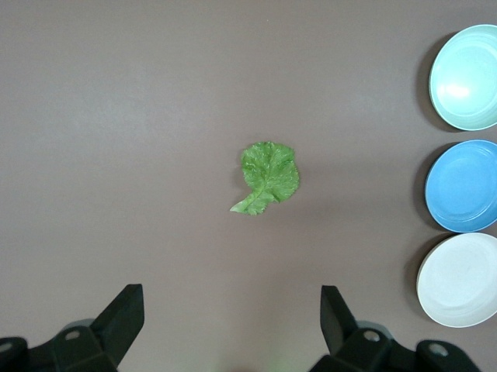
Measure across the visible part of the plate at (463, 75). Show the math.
Real size ≈ 18.9 cm
Opposite edges: (462, 30), (462, 129)
Size in the image = 129 - 30 = 99 px
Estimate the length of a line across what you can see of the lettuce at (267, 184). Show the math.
Real size ≈ 14.3 cm
Opposite edges: (261, 212), (276, 143)
Size in the image = sqrt((276 - 261)^2 + (212 - 143)^2) = 71 px
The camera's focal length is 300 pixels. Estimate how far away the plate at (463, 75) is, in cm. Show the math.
Depth = focal length * real size / size in the image = 300 * 18.9 / 99 = 57.3 cm
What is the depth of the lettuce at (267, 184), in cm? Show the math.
Depth = focal length * real size / size in the image = 300 * 14.3 / 71 = 60.4 cm
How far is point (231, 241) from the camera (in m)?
0.64
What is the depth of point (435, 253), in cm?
65.6
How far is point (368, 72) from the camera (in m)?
0.59
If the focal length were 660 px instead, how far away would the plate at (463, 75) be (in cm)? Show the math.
Depth = focal length * real size / size in the image = 660 * 18.9 / 99 = 126.0 cm
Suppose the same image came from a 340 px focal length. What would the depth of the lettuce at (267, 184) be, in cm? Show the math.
Depth = focal length * real size / size in the image = 340 * 14.3 / 71 = 68.5 cm
